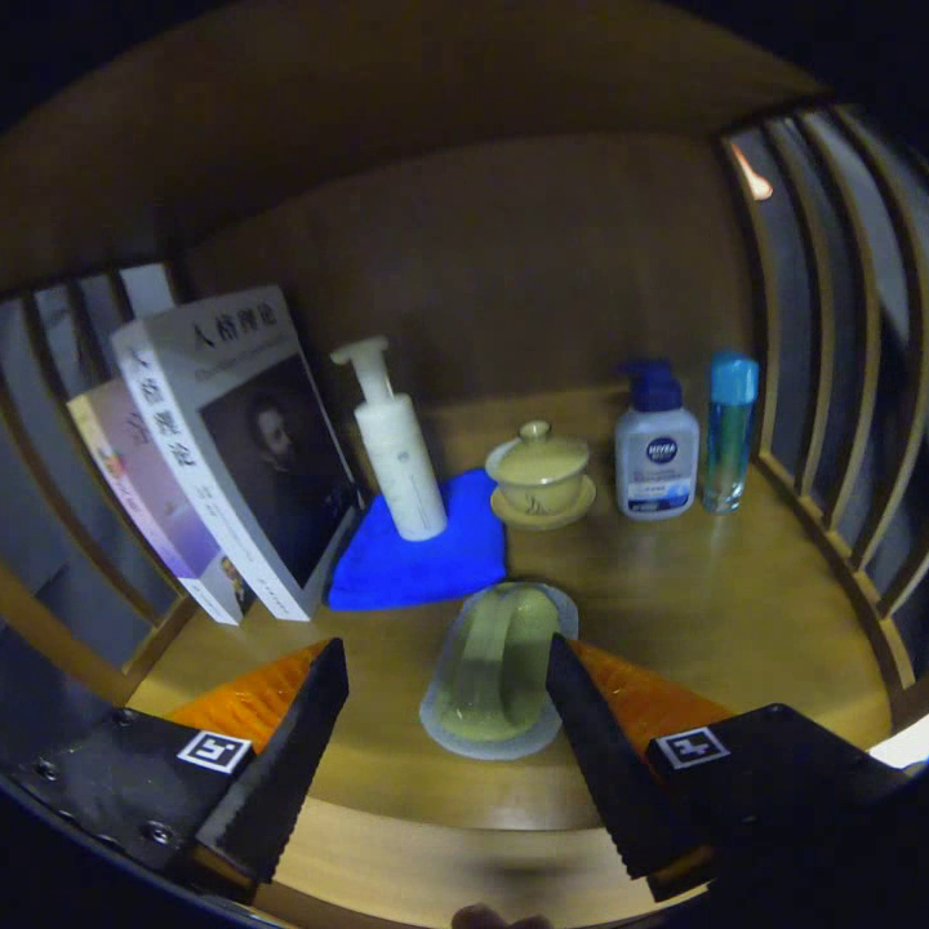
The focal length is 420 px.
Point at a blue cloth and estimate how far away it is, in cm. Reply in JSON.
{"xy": [394, 572], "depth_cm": 28.8}
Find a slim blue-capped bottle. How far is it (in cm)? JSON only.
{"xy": [732, 365], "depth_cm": 22.4}
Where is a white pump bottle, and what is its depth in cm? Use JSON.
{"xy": [387, 423], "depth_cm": 28.5}
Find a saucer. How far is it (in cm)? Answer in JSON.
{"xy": [554, 520], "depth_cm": 31.1}
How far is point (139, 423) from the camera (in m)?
0.227
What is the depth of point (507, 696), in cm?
16.9
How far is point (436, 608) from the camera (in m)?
0.278
